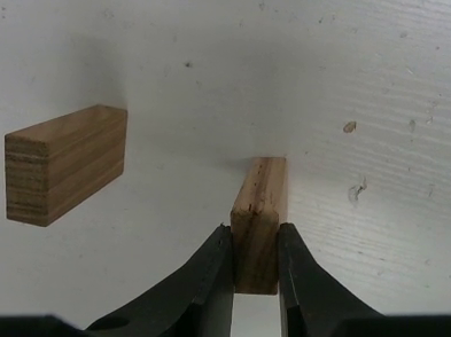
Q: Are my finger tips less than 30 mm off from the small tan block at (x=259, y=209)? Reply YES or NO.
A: YES.
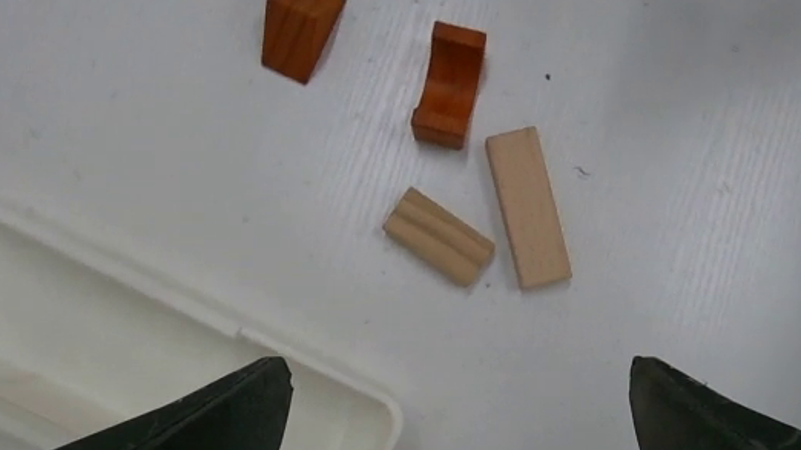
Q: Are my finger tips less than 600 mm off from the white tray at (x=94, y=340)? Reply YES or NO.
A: YES.
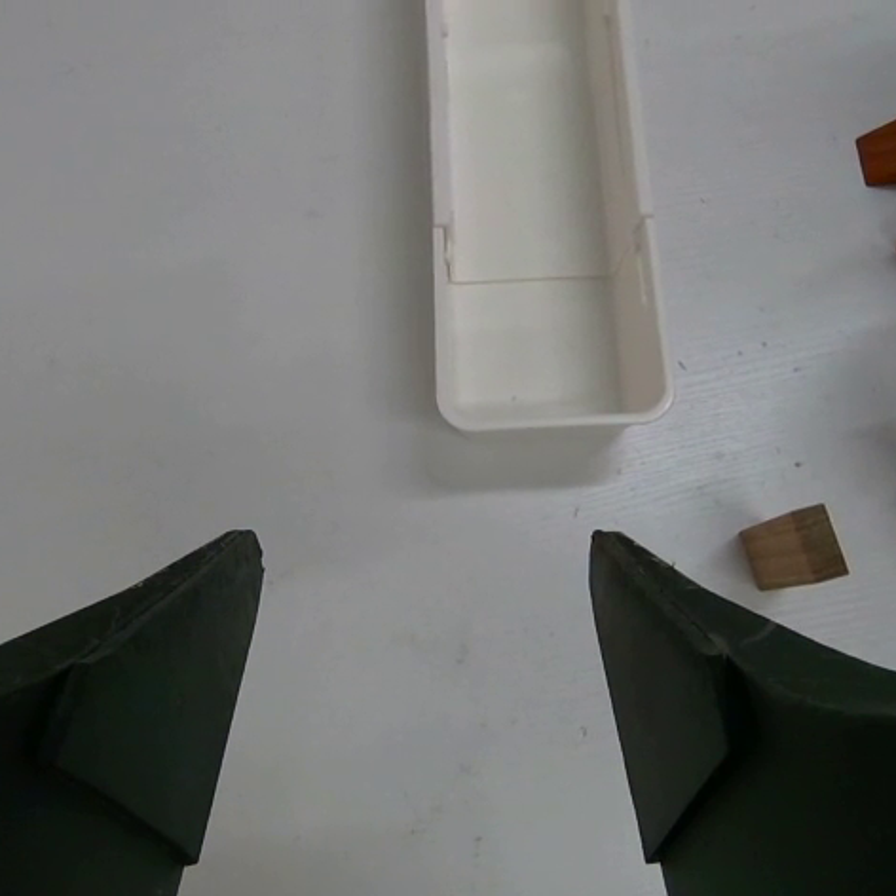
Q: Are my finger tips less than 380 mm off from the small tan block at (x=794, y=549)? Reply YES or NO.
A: YES.
